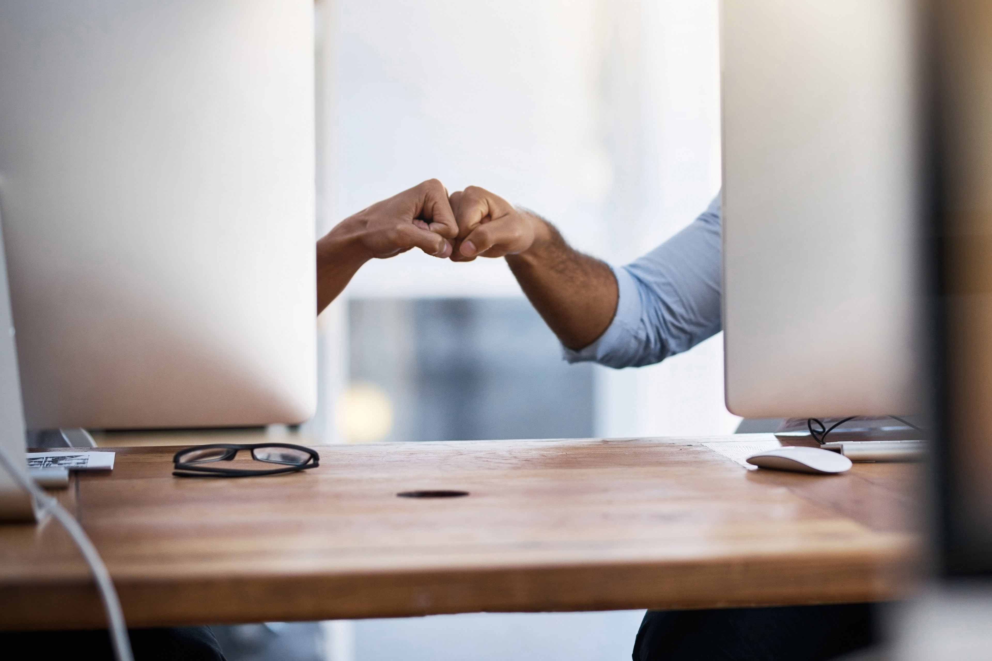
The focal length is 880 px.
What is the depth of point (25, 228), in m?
0.805
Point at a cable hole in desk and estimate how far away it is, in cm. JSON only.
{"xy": [433, 494], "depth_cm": 74.3}
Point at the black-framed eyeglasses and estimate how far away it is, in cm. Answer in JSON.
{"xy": [229, 451], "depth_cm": 89.8}
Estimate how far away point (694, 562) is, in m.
0.578
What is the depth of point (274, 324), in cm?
85.0
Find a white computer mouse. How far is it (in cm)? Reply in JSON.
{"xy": [801, 460], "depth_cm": 82.5}
